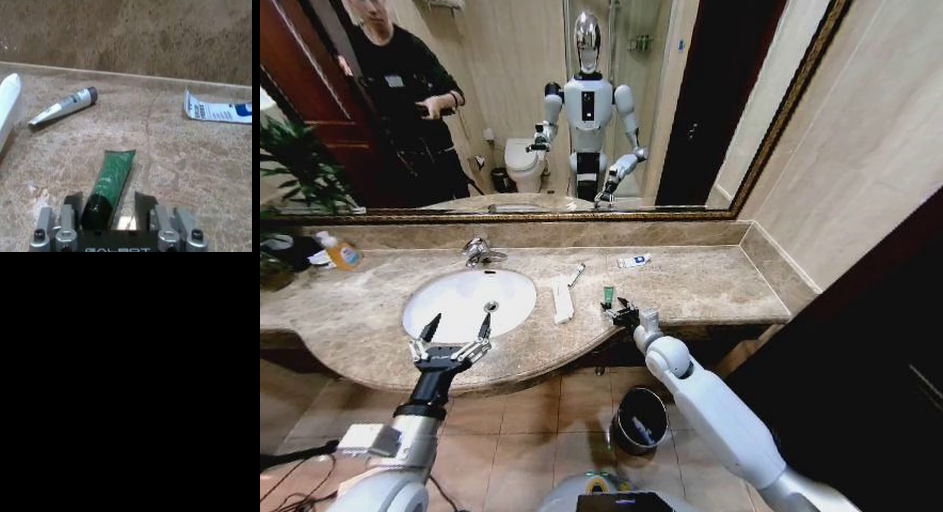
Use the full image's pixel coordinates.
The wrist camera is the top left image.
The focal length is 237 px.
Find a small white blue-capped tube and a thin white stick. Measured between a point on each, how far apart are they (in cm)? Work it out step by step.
Small white blue-capped tube: at (236, 108), depth ≈ 35.4 cm
Thin white stick: at (63, 107), depth ≈ 36.4 cm
Gap in the image plane ≈ 26.2 cm
Depth gap = 36.4 - 35.4 = 1.0 cm
Total distance = √(gap in the image plane² + depth gap²) = √(26.2² + 1.0²) = 26.2 cm
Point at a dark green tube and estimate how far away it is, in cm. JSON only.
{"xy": [111, 176], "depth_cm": 23.1}
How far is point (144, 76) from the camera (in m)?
0.485
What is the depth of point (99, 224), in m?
0.201
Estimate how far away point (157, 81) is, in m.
0.463
